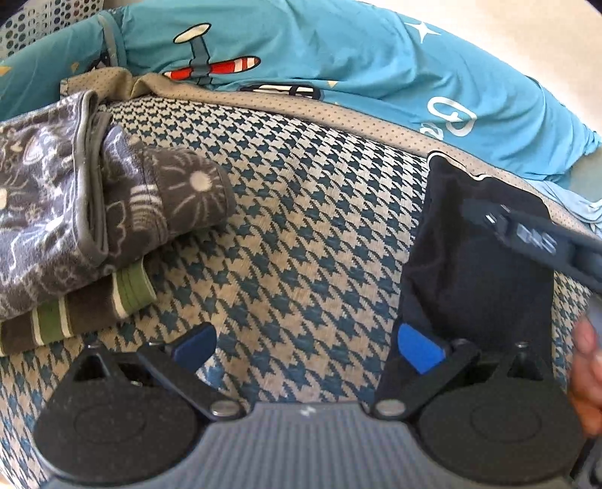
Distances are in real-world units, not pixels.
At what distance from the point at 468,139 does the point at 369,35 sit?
0.642 feet

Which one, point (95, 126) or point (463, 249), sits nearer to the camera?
point (95, 126)

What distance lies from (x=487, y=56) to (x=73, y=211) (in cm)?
47.6

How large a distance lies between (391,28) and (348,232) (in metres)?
0.28

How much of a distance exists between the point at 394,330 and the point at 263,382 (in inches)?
3.80

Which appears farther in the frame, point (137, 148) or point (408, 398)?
point (137, 148)

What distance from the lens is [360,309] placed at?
199 mm

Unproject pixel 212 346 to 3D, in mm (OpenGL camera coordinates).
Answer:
(-45, -40, -121)

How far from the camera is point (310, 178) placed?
0.27 meters

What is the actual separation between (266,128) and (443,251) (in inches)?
9.23

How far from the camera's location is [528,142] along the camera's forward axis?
0.942 ft

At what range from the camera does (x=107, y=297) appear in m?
0.15

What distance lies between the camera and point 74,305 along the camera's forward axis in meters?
0.14

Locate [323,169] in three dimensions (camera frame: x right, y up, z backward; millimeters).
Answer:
(15, 91, -273)

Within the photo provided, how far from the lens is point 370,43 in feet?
0.90

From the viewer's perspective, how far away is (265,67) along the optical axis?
320 mm

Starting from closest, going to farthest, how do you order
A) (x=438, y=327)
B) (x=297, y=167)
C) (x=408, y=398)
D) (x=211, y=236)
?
(x=408, y=398)
(x=438, y=327)
(x=211, y=236)
(x=297, y=167)

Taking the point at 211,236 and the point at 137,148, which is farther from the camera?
the point at 211,236

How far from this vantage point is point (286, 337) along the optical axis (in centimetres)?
18.0

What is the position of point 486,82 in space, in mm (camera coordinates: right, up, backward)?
(241, 240, -264)

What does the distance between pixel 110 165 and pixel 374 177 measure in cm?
24.4

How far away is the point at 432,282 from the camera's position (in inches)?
8.07

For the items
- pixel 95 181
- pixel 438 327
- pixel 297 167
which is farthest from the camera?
pixel 297 167
